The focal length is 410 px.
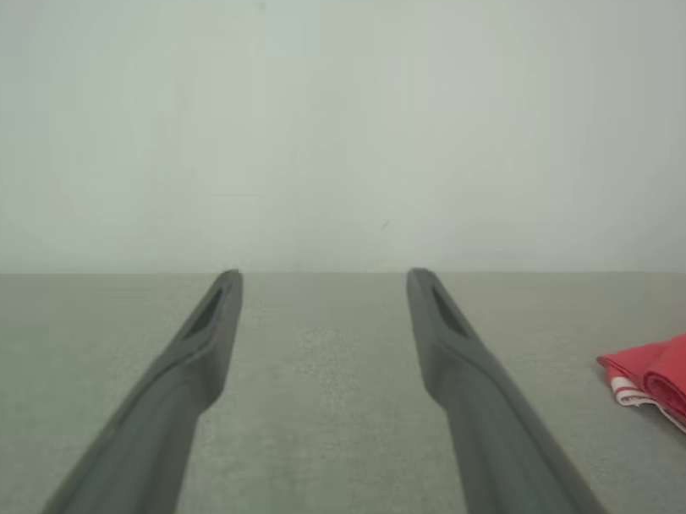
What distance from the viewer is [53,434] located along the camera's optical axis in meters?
0.182

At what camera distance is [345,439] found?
0.685ft

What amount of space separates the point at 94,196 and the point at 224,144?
0.540 feet

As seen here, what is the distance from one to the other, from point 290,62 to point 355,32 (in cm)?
8.0

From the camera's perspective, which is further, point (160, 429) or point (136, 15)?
point (136, 15)

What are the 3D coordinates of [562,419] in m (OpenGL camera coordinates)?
(0.132, -0.098, -0.247)

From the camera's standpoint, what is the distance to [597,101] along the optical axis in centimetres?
57.7

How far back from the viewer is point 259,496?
174mm

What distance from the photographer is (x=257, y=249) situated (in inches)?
21.40

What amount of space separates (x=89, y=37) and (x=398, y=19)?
329 millimetres

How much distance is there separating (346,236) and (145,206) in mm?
261

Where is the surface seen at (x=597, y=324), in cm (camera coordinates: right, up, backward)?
(22.3, -5.9, -36.5)

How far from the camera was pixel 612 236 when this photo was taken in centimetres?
69.5

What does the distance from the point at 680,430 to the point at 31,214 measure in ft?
2.055

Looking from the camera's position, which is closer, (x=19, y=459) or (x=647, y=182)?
(x=19, y=459)

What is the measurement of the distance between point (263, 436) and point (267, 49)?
403 millimetres

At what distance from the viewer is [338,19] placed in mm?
452

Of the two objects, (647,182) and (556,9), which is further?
(647,182)

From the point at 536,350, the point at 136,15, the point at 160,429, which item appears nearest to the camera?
the point at 160,429

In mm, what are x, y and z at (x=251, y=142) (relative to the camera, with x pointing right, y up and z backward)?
(-108, 136, -483)

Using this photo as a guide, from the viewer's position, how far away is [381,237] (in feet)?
1.916

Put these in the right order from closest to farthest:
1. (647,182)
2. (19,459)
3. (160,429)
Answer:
1. (160,429)
2. (19,459)
3. (647,182)

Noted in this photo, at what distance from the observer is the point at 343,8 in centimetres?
44.8
